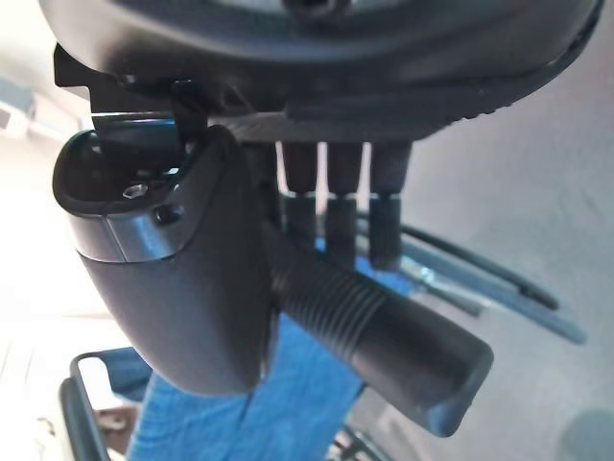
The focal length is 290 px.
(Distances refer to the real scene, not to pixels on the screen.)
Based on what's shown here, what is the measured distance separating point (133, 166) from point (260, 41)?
0.118 ft

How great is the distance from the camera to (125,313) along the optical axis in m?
0.06

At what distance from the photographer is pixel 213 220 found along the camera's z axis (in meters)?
0.06

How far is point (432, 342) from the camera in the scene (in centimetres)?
8.5

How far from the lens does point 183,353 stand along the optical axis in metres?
0.07

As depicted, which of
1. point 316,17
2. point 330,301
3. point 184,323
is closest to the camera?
point 316,17

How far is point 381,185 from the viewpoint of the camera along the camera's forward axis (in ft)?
0.42

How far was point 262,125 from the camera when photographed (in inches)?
3.15

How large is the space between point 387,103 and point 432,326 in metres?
0.07

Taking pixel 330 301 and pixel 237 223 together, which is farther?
pixel 330 301

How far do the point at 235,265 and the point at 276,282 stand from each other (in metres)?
0.04

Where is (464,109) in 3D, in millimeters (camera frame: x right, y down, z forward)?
(36, -29, 64)

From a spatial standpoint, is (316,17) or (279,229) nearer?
(316,17)

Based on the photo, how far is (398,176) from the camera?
0.419ft

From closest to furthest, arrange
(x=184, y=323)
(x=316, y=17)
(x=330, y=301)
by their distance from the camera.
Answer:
(x=316, y=17), (x=184, y=323), (x=330, y=301)

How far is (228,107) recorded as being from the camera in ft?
0.20

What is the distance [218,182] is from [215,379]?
54mm

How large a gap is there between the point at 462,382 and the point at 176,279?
0.08 m

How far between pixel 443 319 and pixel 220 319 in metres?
0.07

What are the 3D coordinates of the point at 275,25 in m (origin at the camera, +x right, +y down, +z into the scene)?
(-0.004, -0.032, 0.043)

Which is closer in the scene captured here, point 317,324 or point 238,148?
point 238,148

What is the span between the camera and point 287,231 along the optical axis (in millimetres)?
127

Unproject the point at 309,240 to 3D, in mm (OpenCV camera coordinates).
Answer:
(2, 0, 130)
